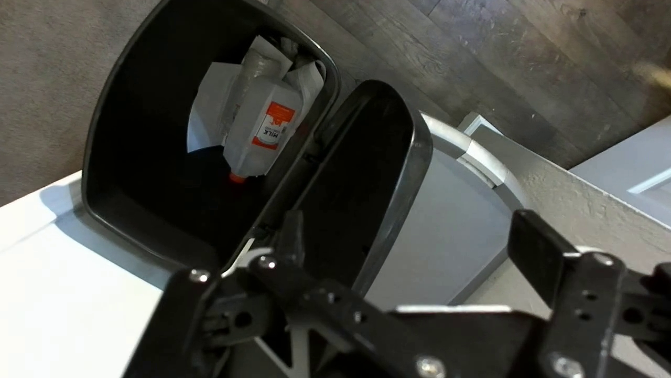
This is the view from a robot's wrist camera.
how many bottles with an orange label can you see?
one
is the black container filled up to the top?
no, it's mostly empty
how far away is the spot at pixel (606, 15) from the camera in this shot
In mm, please. No need to be exact. Leave out the unit.
1029
Can you see whether the spot at pixel (605, 186) or the bin at (97, 136) is farther from the camera?
spot at pixel (605, 186)
depth from camera for the raised lid at (361, 168)
In mm, please. No need to be exact. Leave out the unit.
434
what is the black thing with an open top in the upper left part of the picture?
a trash bin
